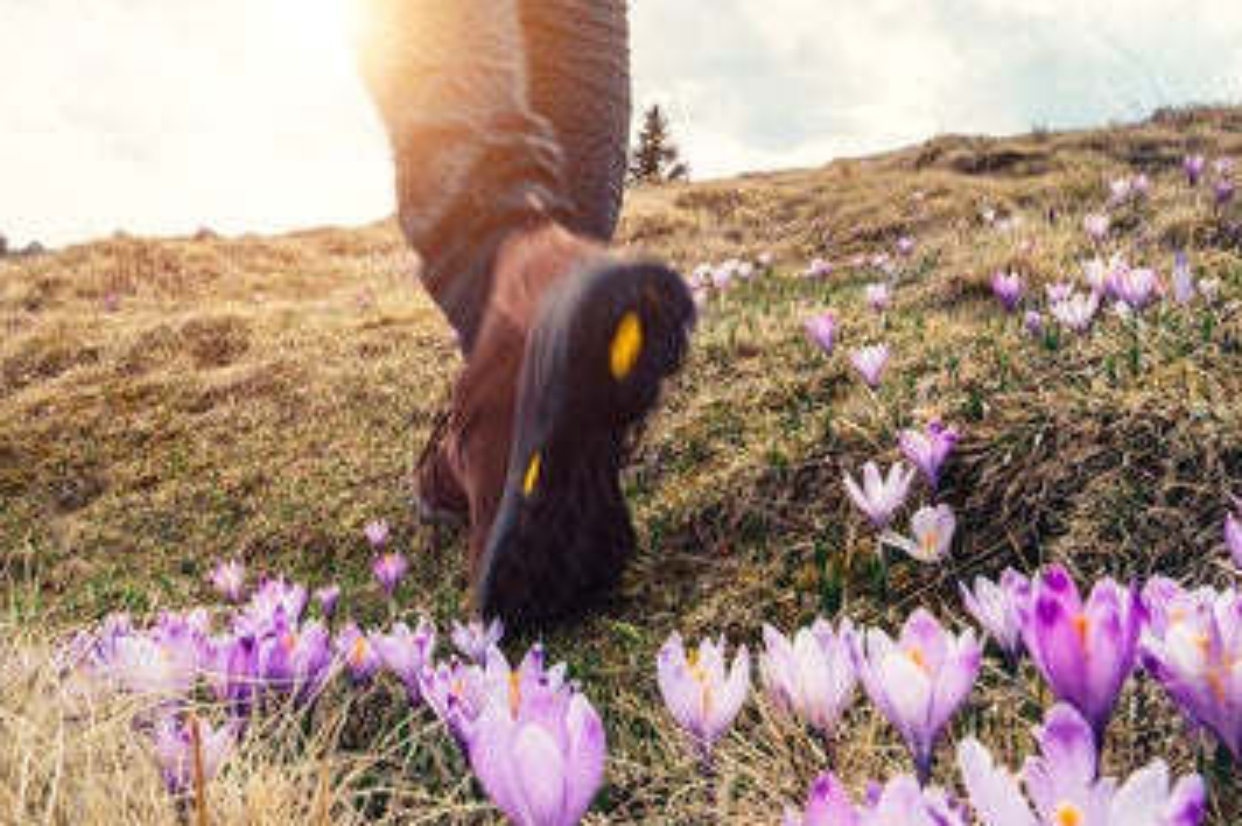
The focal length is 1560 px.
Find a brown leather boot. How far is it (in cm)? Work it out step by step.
Pixel: (558, 418)
Edge pixels: (519, 624), (589, 239)
Size in pixels = √((589 - 519)² + (624 - 239)²) = 391 px
Physical size ≈ 27.0 cm
Depth = focal length × physical size / size in pixels = 1560 × 27.0 / 391 = 107.7 cm
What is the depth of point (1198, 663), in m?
0.66
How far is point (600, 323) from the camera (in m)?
0.94
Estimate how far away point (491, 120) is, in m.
1.14
